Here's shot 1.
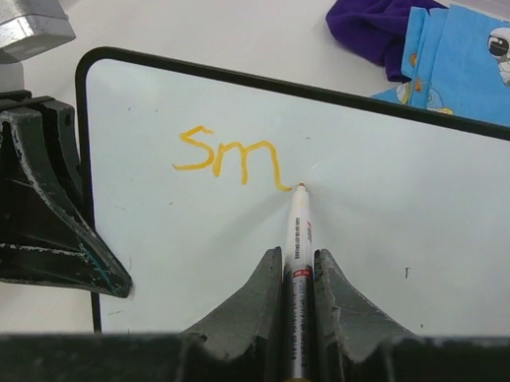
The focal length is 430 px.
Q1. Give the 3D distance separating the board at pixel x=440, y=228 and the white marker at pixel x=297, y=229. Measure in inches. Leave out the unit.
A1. 2.9

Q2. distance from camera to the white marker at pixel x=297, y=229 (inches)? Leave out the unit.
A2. 6.1

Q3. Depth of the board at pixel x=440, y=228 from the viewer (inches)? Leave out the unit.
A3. 7.2

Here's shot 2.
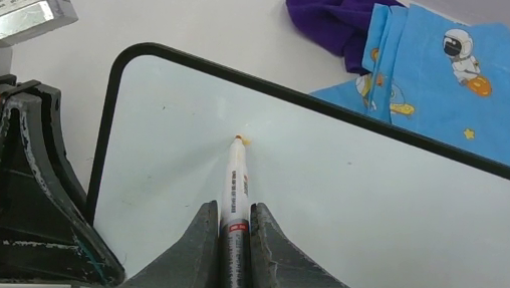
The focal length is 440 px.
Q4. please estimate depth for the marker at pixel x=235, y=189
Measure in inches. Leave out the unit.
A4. 6.1

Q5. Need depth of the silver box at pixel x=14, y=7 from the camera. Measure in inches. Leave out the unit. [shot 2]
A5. 7.8

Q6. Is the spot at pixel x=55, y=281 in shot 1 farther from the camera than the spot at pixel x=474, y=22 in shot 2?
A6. No.

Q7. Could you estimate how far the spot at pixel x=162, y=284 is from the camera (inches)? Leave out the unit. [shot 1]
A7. 10.6

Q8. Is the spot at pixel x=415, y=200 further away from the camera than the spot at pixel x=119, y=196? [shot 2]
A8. No.

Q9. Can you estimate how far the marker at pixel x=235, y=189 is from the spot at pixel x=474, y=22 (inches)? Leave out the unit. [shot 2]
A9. 22.1

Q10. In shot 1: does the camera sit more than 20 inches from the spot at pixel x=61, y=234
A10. No.

